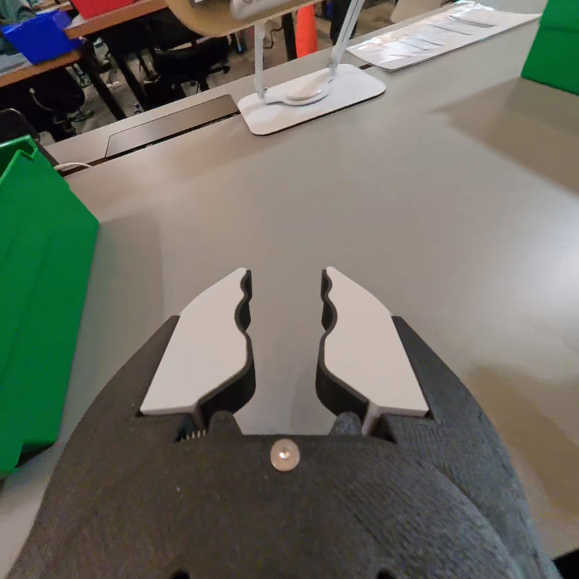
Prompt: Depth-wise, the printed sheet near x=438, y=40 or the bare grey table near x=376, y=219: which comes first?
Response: The bare grey table

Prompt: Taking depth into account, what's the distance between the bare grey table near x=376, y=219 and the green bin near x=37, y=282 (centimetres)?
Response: 30.4 centimetres

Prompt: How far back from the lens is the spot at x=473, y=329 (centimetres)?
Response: 17.0 centimetres

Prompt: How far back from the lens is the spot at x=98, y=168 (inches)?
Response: 16.5 inches

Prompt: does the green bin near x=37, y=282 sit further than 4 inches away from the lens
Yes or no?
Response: Yes

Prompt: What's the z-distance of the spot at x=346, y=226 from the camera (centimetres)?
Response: 24.4 centimetres

